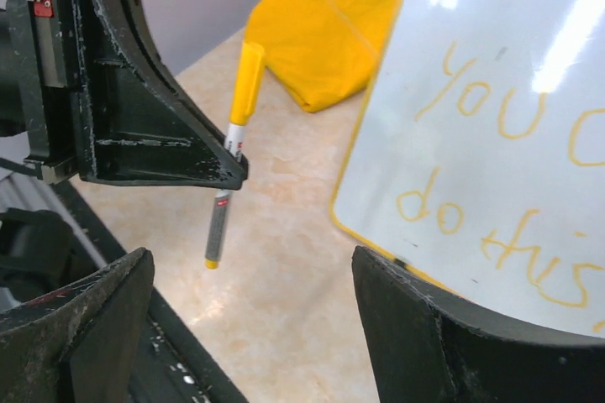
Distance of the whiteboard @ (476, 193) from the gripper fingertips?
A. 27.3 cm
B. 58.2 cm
A

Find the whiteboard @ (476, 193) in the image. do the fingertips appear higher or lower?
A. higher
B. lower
B

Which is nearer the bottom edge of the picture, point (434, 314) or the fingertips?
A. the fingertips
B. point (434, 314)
B

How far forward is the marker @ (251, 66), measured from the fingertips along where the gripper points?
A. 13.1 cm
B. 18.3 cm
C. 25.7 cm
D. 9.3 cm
D

